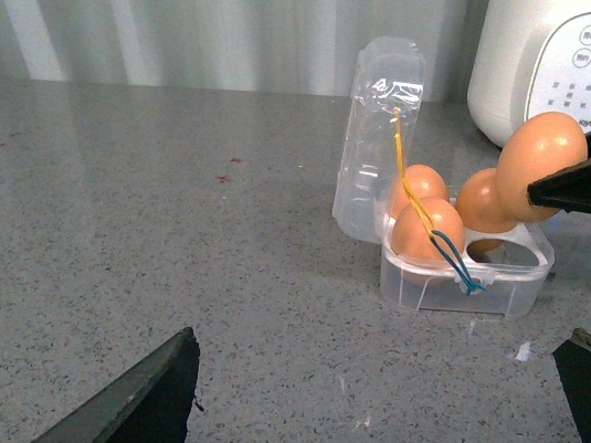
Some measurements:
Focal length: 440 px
<question>How much should the hand move up or down, in its own frame, to line up with the egg seen at [549, 143]?</question>
<answer>up by 0.7 cm</answer>
<question>Work out how far left or right the egg seen at [549, 143] is from the claw.</question>
<answer>right by 9.7 cm</answer>
<question>Does the TCP fall short of the egg seen at [549, 143] after 29 cm along its heading?</question>
<answer>no</answer>
